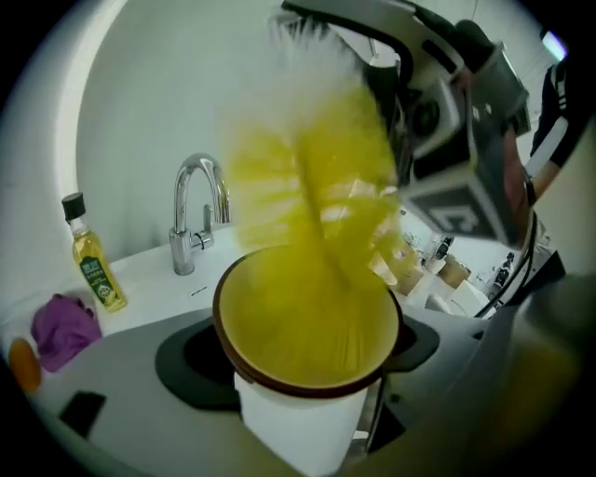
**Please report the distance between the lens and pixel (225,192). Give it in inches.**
From the look of it, pixel (225,192) is 6.5 inches from the camera.

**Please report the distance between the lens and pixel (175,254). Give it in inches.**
From the look of it, pixel (175,254) is 9.4 inches from the camera.

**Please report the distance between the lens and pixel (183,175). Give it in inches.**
From the look of it, pixel (183,175) is 6.9 inches from the camera.

